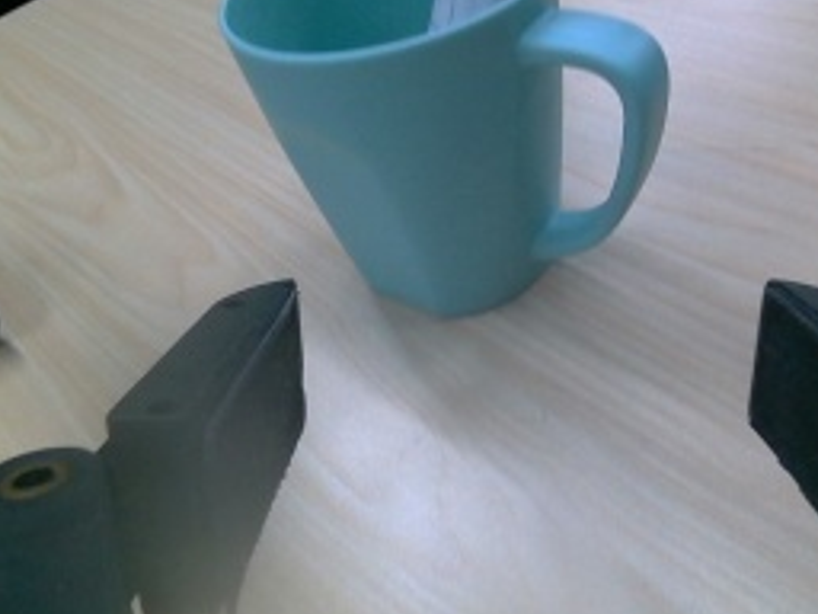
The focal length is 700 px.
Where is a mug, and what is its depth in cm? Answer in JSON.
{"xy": [416, 113], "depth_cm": 15.9}
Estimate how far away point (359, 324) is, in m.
0.232
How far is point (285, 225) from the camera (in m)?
0.274
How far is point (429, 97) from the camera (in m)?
0.157
